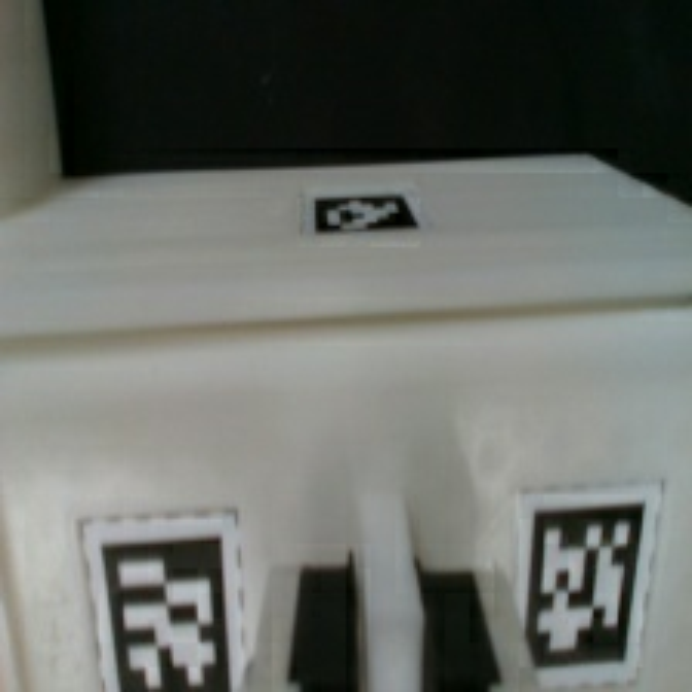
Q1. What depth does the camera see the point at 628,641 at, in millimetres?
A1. About 92 mm.

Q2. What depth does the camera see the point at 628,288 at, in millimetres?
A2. About 81 mm.

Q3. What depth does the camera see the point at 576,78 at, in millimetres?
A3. About 126 mm.

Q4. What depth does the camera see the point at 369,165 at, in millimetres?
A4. About 127 mm.

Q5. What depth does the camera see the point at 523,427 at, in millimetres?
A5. About 82 mm.

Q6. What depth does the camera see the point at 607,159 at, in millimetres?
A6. About 131 mm.

